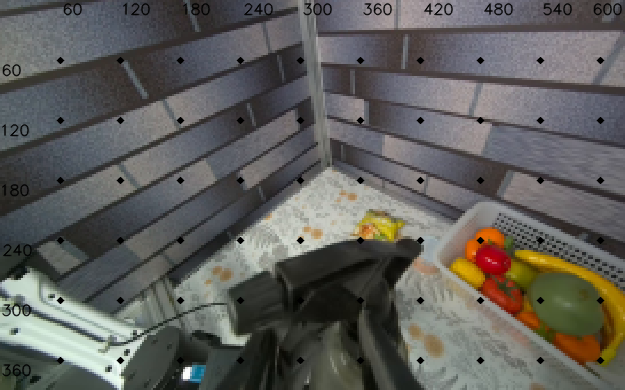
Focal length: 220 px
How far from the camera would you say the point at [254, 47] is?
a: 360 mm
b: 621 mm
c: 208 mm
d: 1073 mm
b

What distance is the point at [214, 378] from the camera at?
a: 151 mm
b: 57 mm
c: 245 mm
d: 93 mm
a

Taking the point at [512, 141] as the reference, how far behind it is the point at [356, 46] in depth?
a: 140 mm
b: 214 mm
a

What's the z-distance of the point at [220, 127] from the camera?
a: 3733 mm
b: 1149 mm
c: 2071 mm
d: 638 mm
d

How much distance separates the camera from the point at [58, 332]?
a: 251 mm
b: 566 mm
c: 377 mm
a

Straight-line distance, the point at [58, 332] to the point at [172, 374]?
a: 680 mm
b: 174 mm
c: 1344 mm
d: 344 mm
b

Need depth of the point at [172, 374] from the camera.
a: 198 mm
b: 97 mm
a

